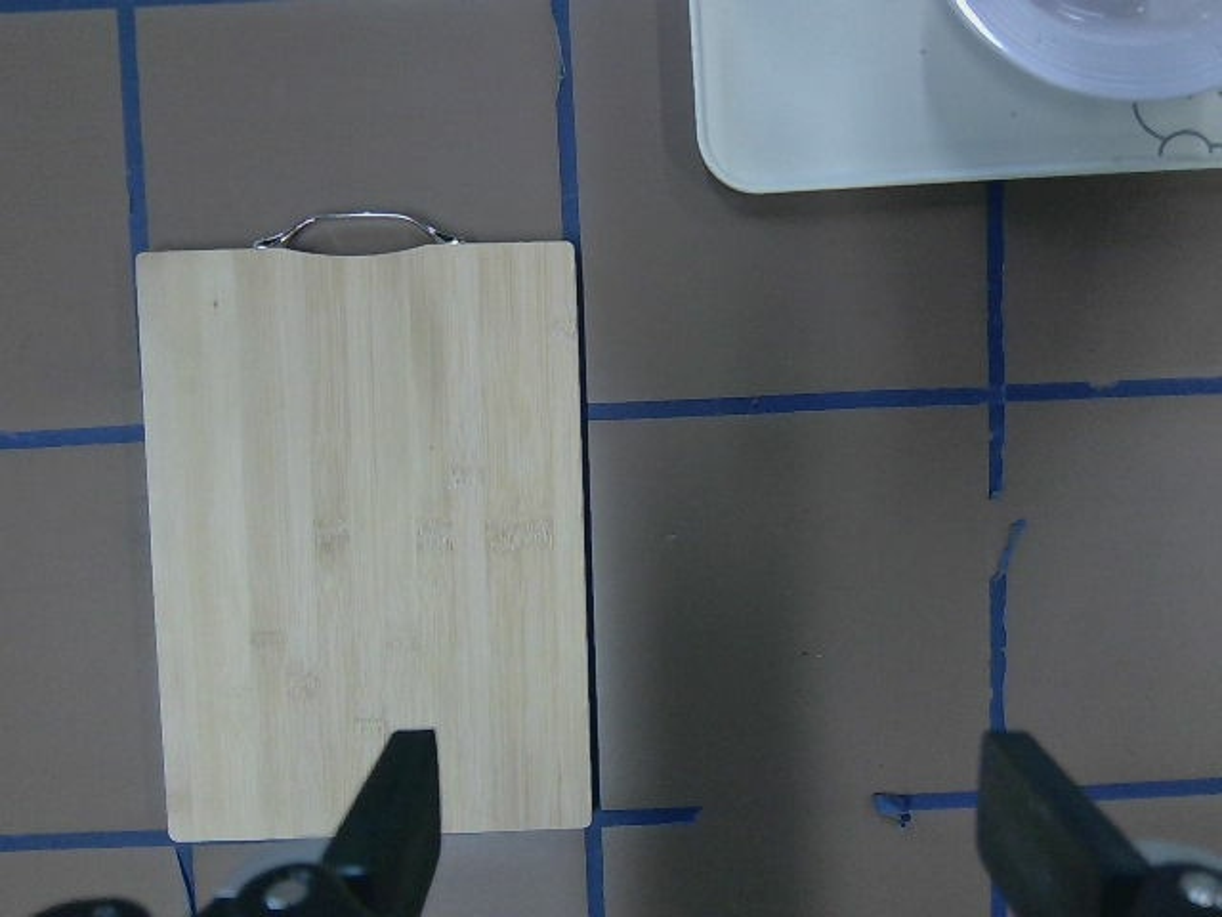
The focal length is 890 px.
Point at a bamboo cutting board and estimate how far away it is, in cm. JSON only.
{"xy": [363, 421], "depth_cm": 49.0}
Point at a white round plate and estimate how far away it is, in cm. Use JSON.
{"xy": [1114, 48], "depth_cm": 49.2}
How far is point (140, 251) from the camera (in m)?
0.494
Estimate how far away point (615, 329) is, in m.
0.501
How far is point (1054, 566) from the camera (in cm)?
50.5
